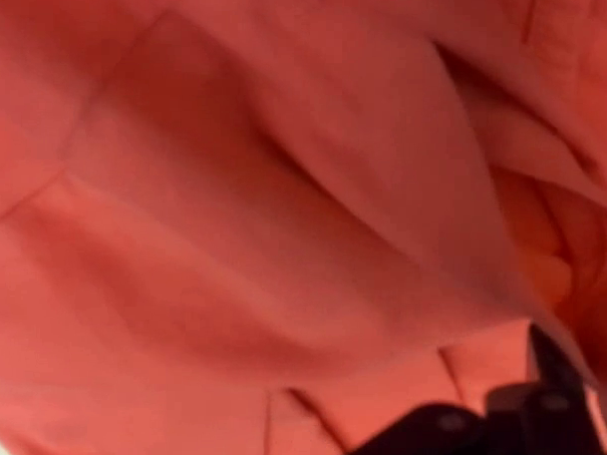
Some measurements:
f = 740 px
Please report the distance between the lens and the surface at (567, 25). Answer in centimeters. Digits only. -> 15
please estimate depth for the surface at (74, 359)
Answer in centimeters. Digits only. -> 19
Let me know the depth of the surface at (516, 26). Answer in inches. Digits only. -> 6
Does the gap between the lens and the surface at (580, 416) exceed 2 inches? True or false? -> true
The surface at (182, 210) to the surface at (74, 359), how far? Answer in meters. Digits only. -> 0.06
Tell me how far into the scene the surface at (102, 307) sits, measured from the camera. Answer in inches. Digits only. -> 8
